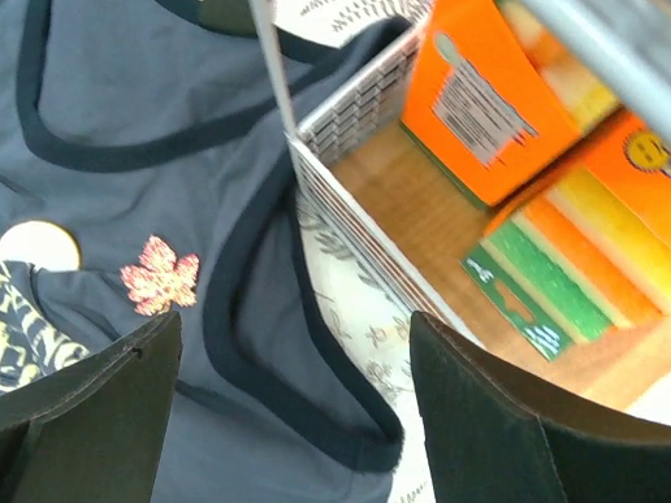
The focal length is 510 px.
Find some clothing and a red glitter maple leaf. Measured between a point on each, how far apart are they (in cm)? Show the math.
Clothing: at (27, 105), depth ≈ 30.2 cm
Red glitter maple leaf: at (163, 281), depth ≈ 28.1 cm
Offset across the image ≈ 13.5 cm
Depth offset = 30.2 - 28.1 = 2.1 cm
Distance = sqrt(offset across the image^2 + depth offset^2) = sqrt(13.5^2 + 2.1^2) = 13.7 cm
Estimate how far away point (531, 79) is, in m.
0.17
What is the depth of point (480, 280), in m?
0.27
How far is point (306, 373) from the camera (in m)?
0.27
